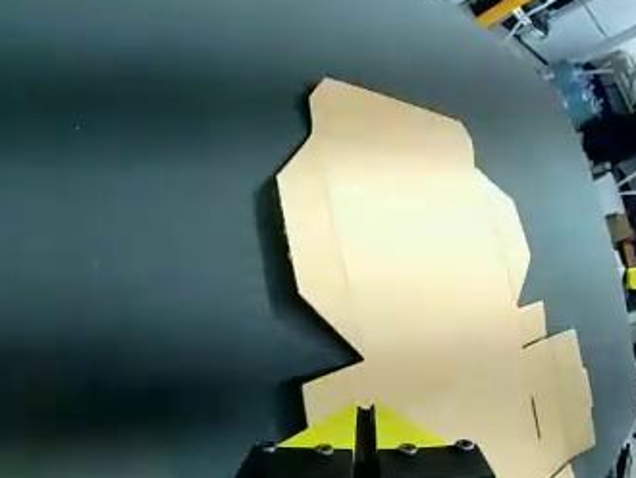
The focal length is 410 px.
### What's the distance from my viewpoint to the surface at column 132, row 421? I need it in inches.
5.6 inches

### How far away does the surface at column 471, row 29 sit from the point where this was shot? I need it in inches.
19.3 inches

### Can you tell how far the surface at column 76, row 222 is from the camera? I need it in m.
0.155 meters

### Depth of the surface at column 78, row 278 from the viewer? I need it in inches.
5.9 inches

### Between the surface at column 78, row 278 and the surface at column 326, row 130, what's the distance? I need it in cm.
17.0 centimeters

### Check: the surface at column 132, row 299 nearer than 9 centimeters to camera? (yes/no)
no

